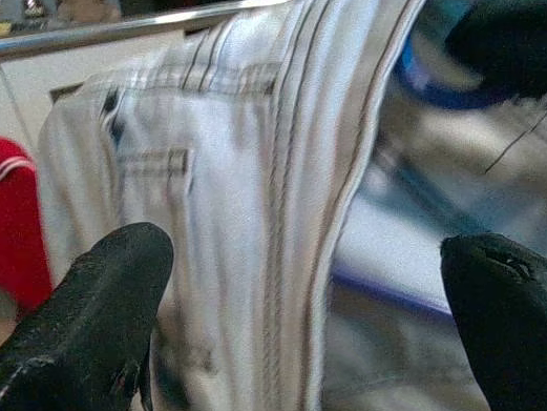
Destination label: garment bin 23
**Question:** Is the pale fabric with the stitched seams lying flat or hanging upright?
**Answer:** The pale fabric is hanging upright.

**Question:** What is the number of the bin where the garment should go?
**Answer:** Bin 23

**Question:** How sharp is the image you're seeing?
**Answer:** Somewhat blurry

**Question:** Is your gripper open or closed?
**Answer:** Open

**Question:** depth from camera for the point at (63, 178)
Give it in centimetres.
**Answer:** 16.9

